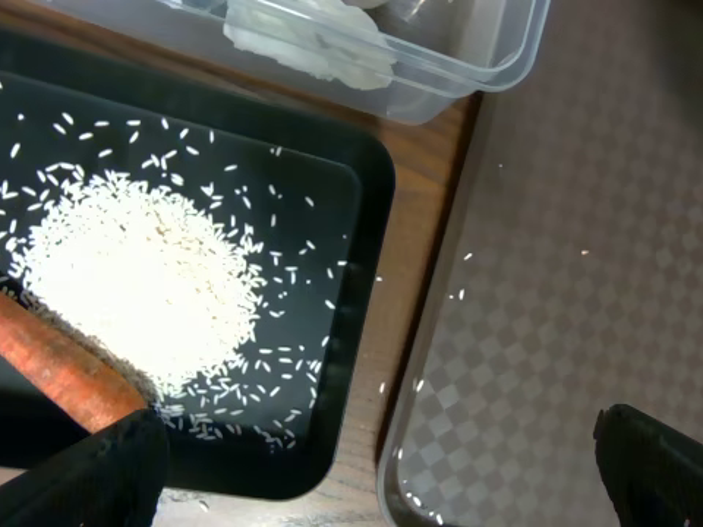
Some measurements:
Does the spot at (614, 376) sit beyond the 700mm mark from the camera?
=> nope
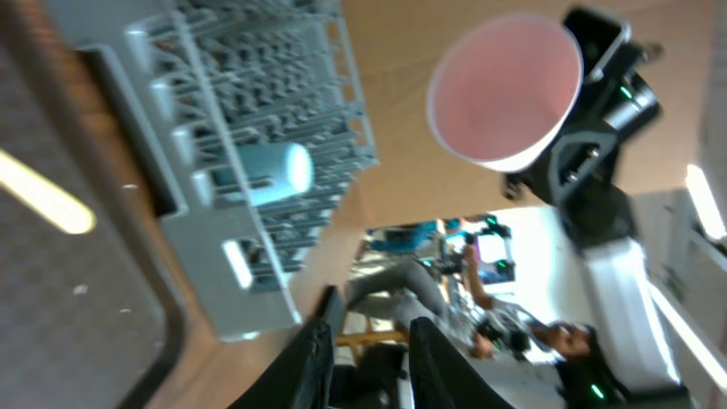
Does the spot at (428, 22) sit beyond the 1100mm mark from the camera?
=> nope
